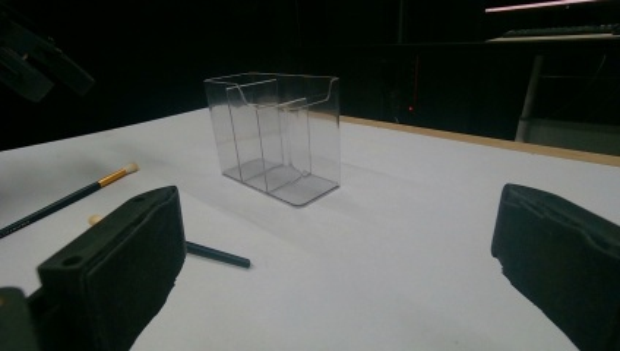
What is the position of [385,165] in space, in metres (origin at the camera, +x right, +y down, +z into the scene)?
(0.083, -0.010, 0.350)

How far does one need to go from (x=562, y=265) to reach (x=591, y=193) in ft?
0.93

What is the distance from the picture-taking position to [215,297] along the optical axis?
0.18 m

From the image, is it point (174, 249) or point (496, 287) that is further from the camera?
point (496, 287)

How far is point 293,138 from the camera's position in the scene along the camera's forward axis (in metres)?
0.25

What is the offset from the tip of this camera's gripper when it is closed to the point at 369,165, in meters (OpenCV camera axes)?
(0.057, -0.017, 0.240)

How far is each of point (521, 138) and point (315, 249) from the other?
1.63 meters

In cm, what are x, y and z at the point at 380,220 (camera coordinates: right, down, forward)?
(5.6, 3.5, 25.0)

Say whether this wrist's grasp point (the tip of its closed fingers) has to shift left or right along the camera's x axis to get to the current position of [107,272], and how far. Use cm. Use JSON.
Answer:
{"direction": "left", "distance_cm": 4.7}

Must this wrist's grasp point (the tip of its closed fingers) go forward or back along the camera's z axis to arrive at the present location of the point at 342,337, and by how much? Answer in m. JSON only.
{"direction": "forward", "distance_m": 0.043}

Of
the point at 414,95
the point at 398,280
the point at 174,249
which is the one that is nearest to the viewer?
the point at 174,249

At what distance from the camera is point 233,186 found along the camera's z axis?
32.2cm

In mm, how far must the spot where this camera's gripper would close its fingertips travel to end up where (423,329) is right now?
95

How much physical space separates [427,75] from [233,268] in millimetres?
2071

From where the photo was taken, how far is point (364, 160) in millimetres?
369

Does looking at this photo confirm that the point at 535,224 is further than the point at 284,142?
No

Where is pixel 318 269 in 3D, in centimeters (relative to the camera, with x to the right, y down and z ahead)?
(0.5, 6.0, 20.1)

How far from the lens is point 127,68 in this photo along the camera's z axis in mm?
1016

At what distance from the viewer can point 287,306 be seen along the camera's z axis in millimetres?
175

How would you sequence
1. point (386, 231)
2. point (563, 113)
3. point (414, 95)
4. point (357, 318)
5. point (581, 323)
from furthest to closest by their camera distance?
1. point (414, 95)
2. point (563, 113)
3. point (386, 231)
4. point (357, 318)
5. point (581, 323)

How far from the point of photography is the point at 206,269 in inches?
8.15

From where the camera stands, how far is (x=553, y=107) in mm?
1459

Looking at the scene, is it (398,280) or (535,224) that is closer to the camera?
(535,224)

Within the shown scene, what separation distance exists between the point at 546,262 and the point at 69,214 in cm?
34.9

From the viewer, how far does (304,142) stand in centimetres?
25.9

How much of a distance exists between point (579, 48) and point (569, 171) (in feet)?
2.75

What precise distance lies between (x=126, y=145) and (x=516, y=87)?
1.66m
